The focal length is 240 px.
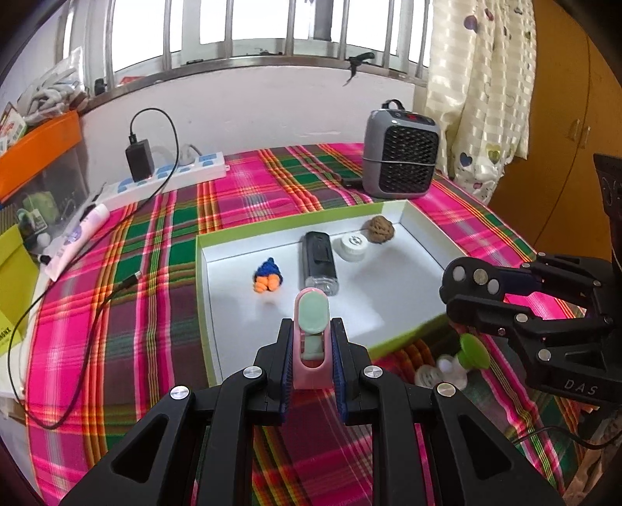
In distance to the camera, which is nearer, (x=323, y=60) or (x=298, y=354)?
(x=298, y=354)

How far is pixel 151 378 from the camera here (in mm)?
139

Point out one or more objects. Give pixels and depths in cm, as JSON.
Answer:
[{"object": "white tray", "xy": [422, 230], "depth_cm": 25.5}]

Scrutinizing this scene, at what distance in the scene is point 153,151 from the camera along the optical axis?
1.367 ft

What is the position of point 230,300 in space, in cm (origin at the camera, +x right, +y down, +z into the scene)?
(-6.9, 3.1, 19.6)

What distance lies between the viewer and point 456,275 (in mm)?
131

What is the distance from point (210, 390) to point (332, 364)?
5.2 centimetres

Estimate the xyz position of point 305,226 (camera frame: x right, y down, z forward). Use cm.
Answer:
(-0.5, -3.8, 24.1)

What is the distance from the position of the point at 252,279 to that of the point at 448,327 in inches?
7.24

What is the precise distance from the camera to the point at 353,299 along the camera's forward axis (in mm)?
204

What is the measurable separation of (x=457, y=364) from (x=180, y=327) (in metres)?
0.218

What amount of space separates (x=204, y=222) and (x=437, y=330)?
0.281 m

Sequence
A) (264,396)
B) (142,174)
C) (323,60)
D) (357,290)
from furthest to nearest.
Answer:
(323,60)
(142,174)
(357,290)
(264,396)

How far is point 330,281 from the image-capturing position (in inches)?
7.69

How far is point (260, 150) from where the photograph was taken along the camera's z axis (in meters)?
0.470

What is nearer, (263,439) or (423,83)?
(263,439)

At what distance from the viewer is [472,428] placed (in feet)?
0.151

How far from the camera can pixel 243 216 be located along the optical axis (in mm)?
284
